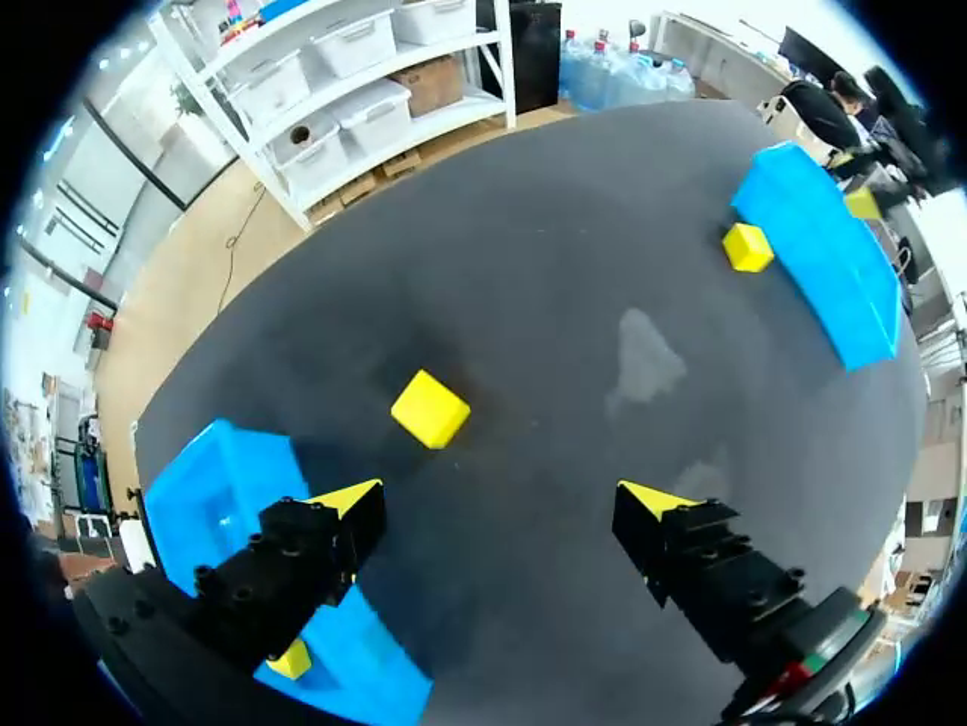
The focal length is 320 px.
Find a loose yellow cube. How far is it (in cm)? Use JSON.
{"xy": [428, 409], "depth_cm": 16.8}
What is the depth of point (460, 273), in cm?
22.2
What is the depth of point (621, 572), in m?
0.16
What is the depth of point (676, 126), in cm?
27.1
